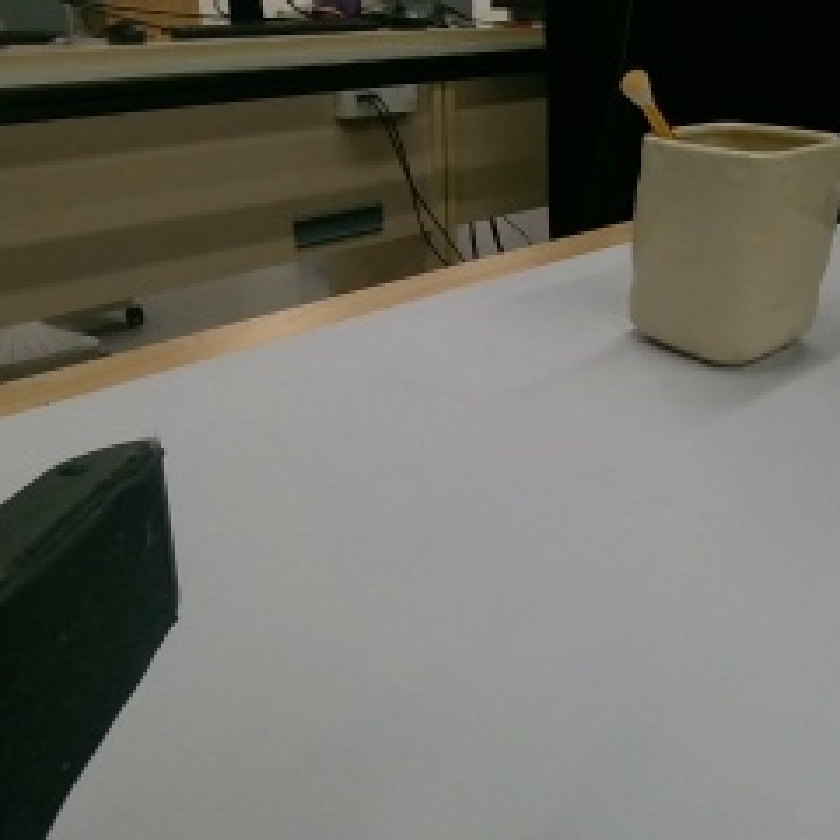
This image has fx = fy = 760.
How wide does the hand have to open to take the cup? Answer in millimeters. 96 mm.
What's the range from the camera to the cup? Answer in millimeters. 343 mm.
